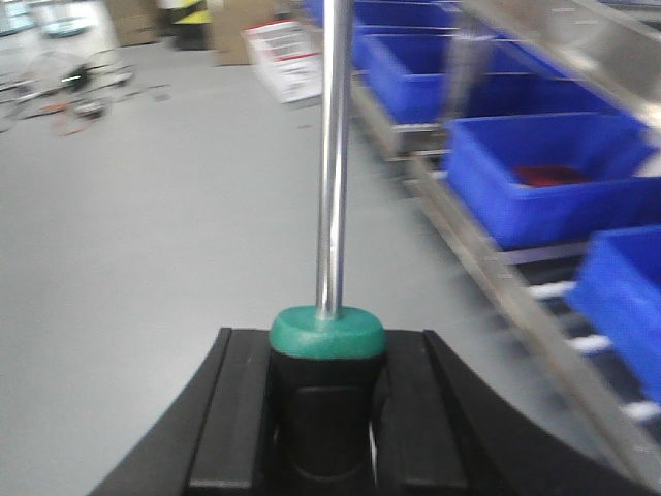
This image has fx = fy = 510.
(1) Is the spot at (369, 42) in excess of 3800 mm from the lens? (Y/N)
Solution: N.
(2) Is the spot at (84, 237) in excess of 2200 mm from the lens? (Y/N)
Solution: N.
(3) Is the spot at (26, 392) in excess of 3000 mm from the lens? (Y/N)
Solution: N.
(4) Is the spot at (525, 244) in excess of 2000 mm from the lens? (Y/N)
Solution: N.
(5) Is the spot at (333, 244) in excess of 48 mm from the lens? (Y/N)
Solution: Y.
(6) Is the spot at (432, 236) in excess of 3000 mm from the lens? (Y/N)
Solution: N.
